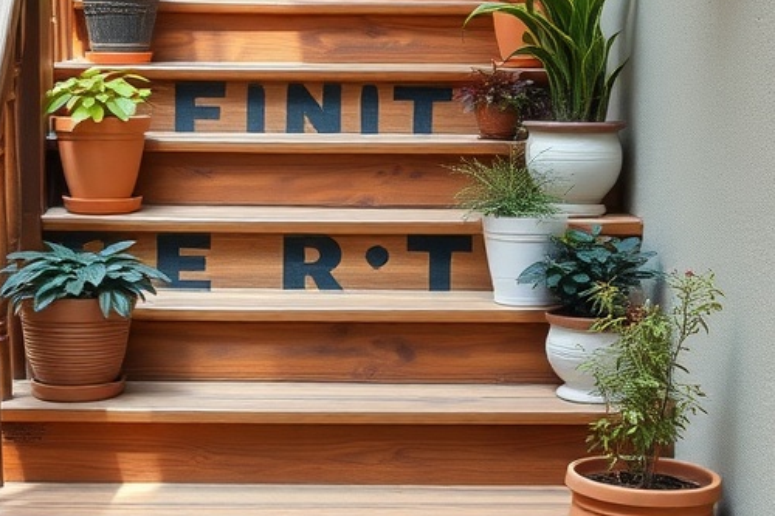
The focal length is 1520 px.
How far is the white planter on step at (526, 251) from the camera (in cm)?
296.3
